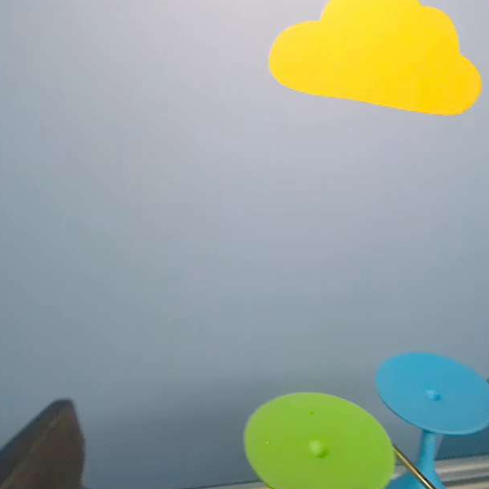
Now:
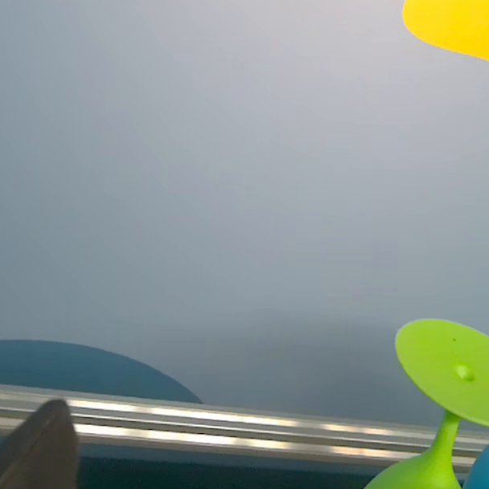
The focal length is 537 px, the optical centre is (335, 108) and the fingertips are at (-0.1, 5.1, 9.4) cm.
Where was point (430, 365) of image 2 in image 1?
[279, 450]
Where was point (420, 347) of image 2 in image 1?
[271, 430]
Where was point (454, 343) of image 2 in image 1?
[311, 416]
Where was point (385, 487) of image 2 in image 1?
out of view
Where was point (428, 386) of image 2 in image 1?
[273, 475]
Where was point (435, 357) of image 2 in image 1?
[286, 439]
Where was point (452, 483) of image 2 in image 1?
out of view
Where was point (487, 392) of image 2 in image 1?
[337, 467]
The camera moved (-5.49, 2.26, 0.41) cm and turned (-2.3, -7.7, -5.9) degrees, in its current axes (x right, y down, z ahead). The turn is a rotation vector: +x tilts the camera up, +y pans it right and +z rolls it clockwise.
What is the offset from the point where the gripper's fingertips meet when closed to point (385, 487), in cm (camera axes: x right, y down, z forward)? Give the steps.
Same point in image 1: out of view, so can't triangulate
Depth by eye ~ 28.3 cm
Right of the camera ~ 2.7 cm
Down from the camera ~ 18.4 cm
From the fingertips = (right, down, depth) - fingertips = (2.7, 18.4, 28.3) - (-0.1, 5.1, 9.4) = (2.8, 13.3, 18.9) cm
Would closing now pinch that exact spot? no
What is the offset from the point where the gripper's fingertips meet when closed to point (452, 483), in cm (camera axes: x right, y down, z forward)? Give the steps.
Same point in image 1: out of view, so can't triangulate
Depth by eye ~ 27.2 cm
Right of the camera ~ 6.0 cm
Down from the camera ~ 17.5 cm
From the fingertips = (right, down, depth) - fingertips = (6.0, 17.5, 27.2) - (-0.1, 5.1, 9.4) = (6.1, 12.4, 17.8) cm
Would closing now pinch that exact spot? no
